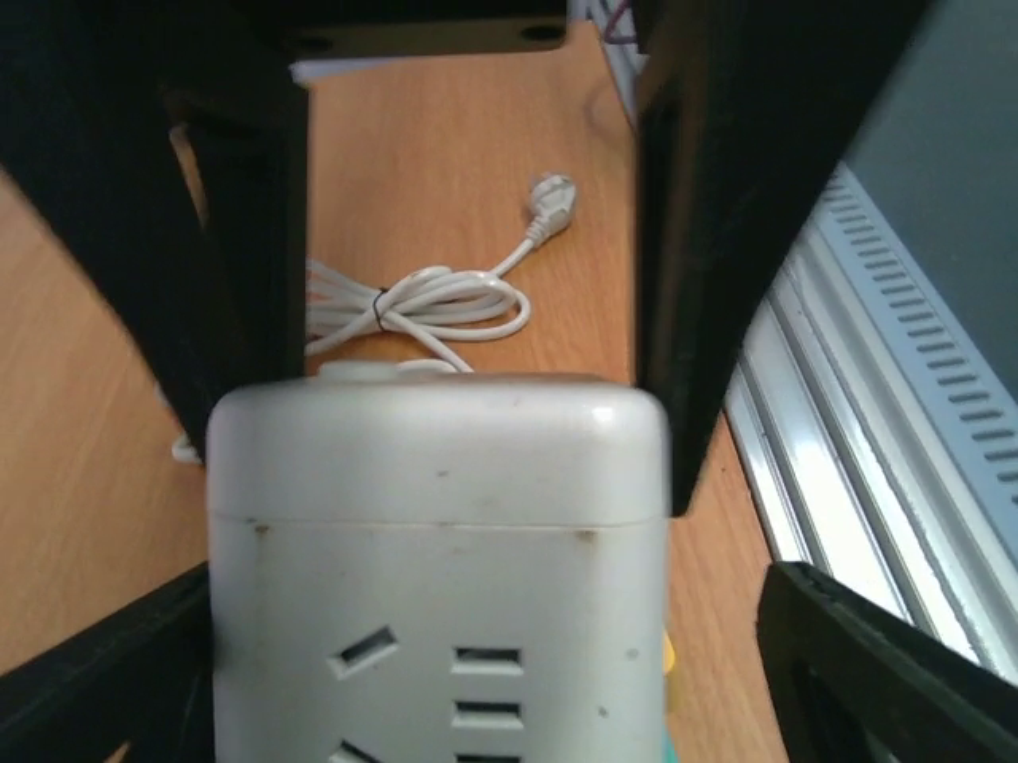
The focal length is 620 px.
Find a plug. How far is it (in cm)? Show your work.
Position in the image: (552, 194)
Endpoints: (549, 237), (555, 173)
Size in pixels = sqrt((555 - 549)^2 + (237 - 173)^2) = 64 px
Physical size: about 4.4 cm
Distance from the camera = focal length * physical size / size in pixels = 620 * 4.4 / 64 = 42.6 cm
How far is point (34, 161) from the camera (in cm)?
6.6
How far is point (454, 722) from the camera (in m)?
0.07
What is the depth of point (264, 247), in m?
0.11
